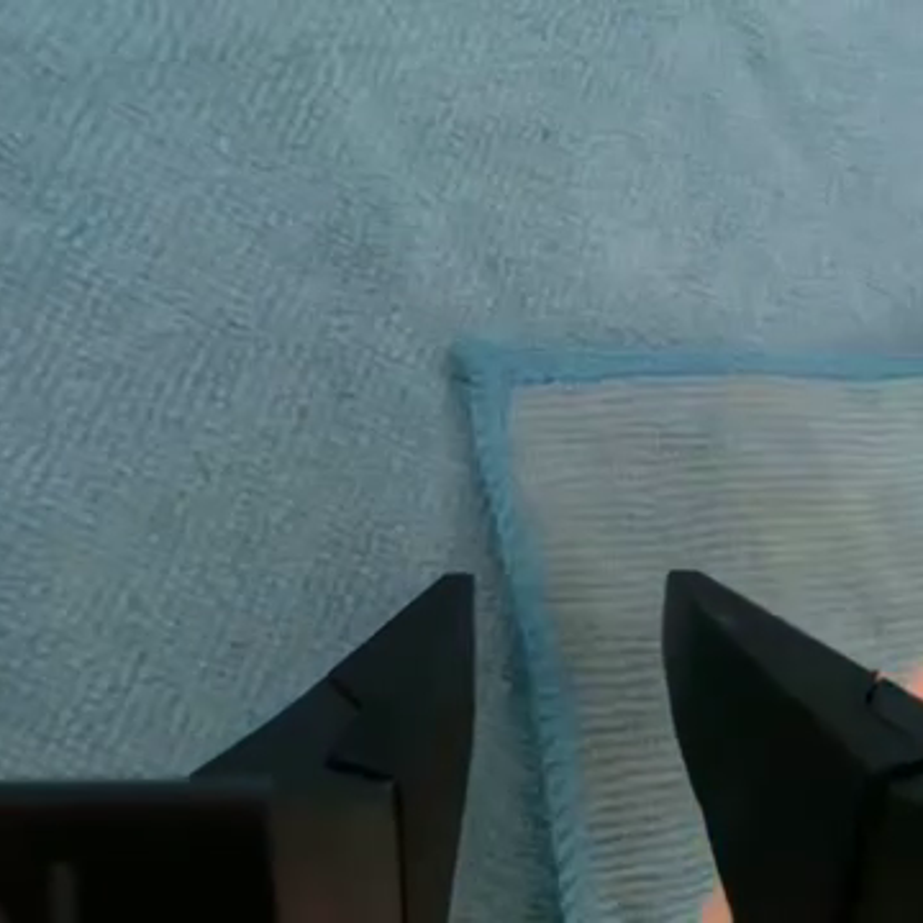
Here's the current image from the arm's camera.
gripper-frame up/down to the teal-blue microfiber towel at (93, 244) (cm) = up: 4.6
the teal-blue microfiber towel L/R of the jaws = left
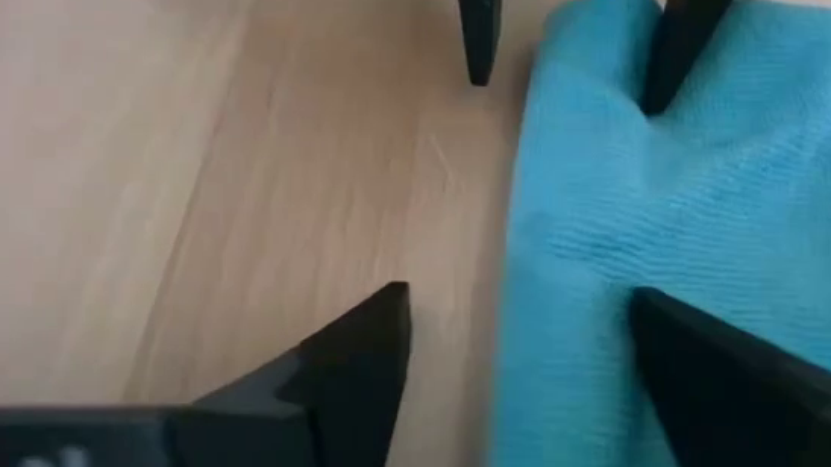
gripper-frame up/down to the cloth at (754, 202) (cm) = up: 2.0
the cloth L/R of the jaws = right
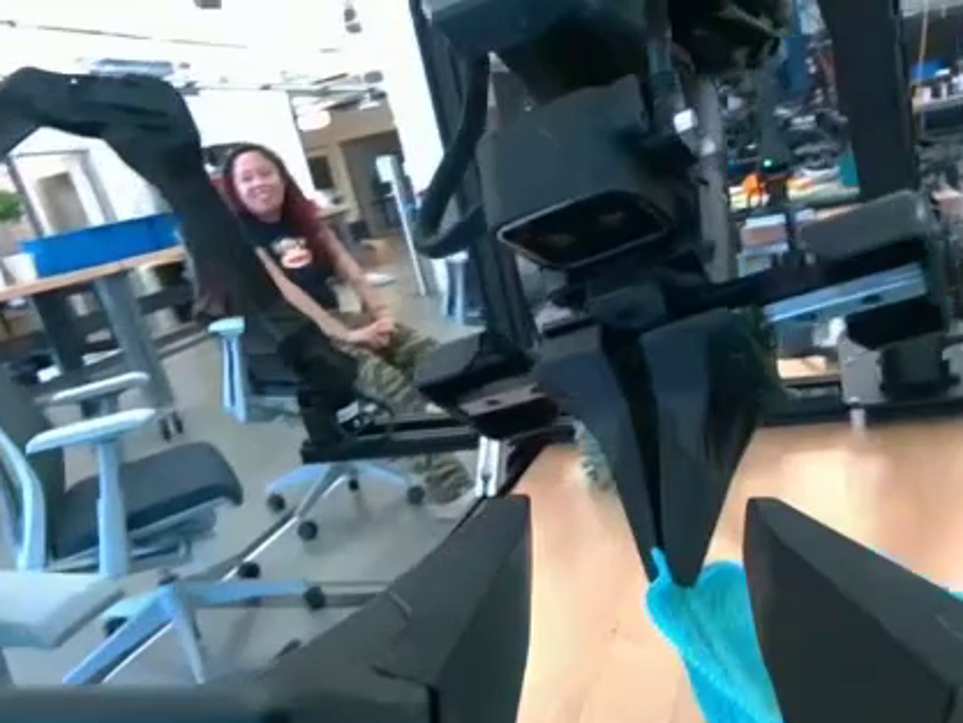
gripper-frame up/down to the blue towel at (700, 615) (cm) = down: 8.0
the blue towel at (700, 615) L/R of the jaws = right
